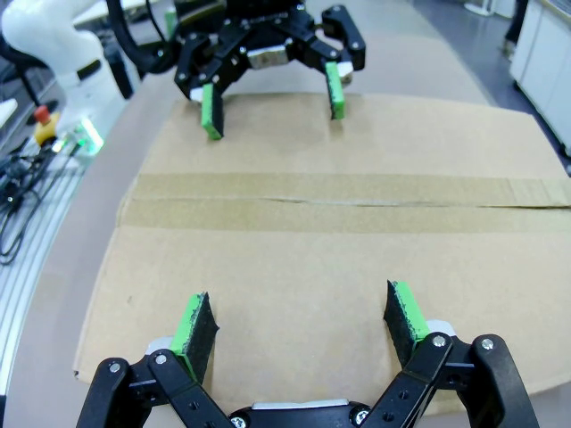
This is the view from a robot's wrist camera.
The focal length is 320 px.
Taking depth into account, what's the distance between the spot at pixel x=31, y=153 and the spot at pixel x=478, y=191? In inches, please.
36.5
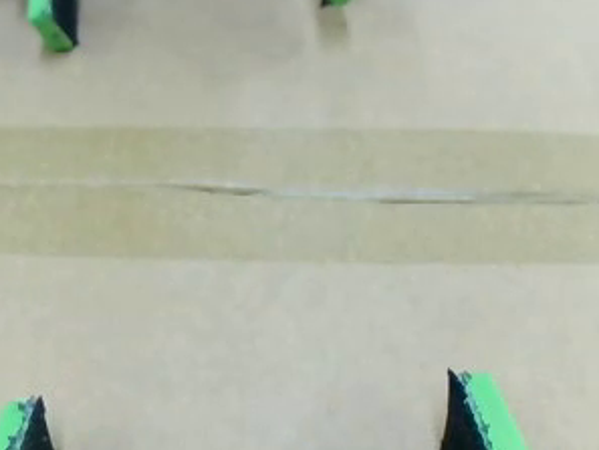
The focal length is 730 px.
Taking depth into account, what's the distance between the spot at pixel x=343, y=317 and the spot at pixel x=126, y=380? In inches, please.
2.0
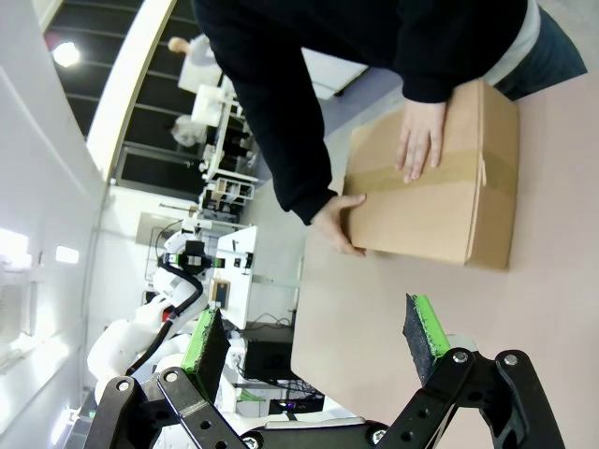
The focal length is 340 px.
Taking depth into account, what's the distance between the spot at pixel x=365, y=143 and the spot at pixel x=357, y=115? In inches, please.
79.0
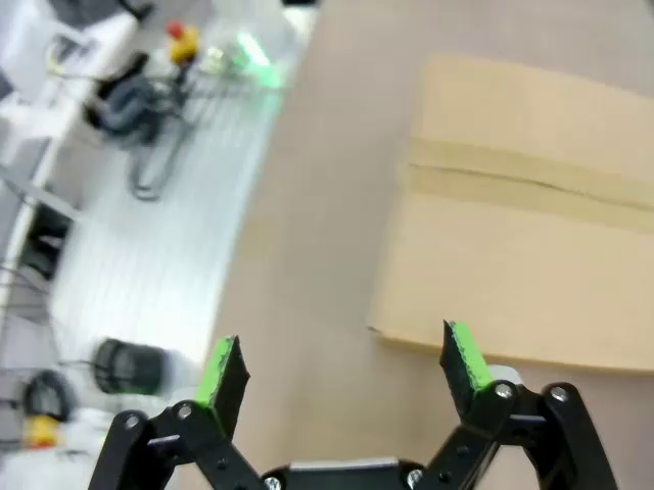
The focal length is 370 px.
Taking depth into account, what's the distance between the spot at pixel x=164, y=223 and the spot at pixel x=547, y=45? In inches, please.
26.1
